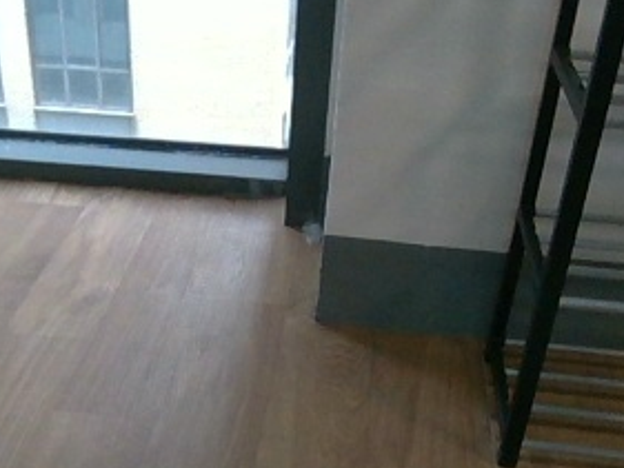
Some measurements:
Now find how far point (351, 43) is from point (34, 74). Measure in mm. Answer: 809 mm
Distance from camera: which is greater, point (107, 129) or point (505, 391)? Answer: Point (107, 129)
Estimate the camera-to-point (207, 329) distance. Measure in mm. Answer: 1011 mm
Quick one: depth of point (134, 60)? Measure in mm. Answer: 1451 mm
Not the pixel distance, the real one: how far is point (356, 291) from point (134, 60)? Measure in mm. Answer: 663 mm
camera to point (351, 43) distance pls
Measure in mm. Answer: 862 mm
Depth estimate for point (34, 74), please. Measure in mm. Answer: 1489 mm
